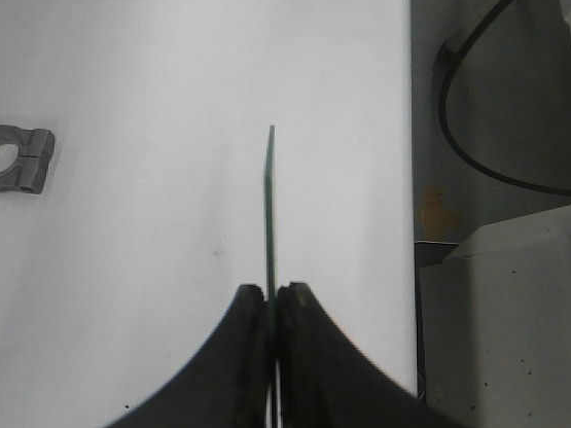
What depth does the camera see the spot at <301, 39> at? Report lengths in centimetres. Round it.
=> Roughly 34 centimeters from the viewpoint.
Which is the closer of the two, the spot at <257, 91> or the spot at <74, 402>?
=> The spot at <74, 402> is in front.
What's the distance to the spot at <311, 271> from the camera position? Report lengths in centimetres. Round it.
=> Roughly 28 centimeters from the viewpoint.
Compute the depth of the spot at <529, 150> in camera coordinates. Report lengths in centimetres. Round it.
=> About 123 centimeters from the camera.
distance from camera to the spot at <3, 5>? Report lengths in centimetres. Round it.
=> 34 centimeters, roughly.
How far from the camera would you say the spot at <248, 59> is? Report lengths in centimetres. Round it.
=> The depth is 33 centimeters.
